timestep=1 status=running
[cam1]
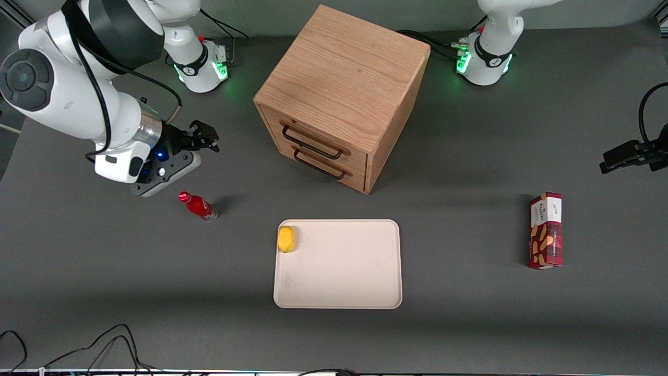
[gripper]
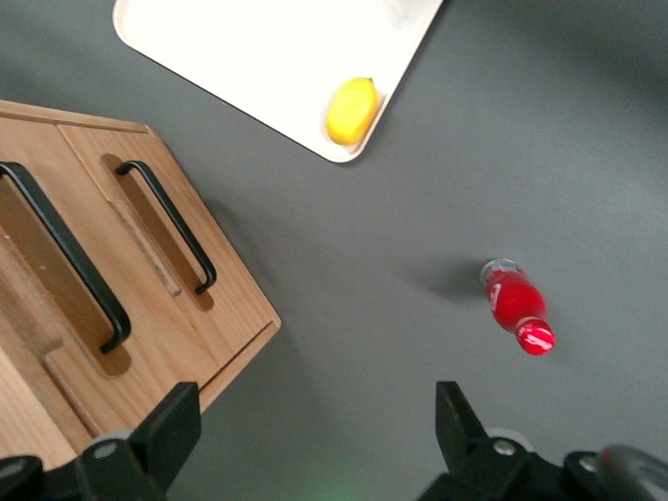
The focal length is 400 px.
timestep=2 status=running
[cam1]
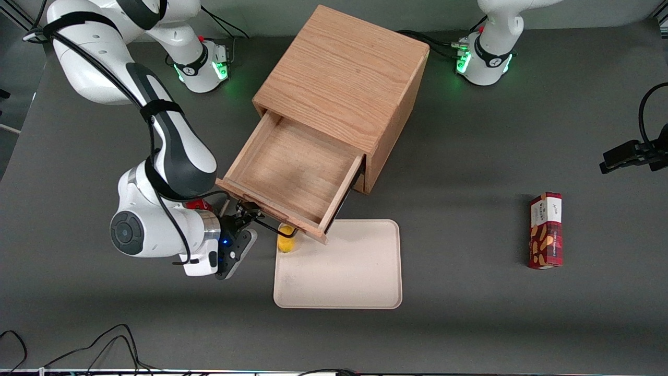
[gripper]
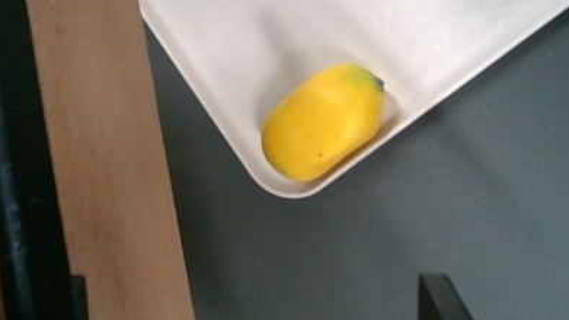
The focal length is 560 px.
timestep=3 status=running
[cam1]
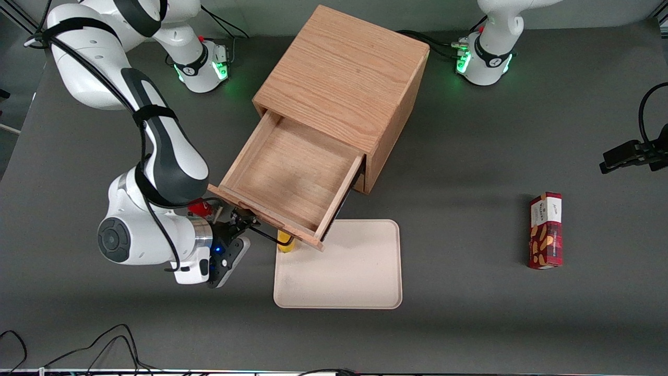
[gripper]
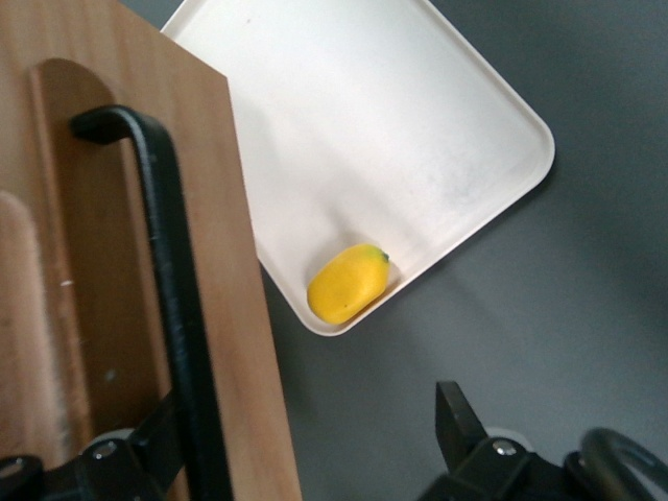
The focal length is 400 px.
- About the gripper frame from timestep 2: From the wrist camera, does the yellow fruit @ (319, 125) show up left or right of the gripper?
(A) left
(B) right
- B
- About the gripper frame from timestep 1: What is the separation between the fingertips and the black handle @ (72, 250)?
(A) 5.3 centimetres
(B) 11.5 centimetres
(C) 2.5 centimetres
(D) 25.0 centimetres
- D
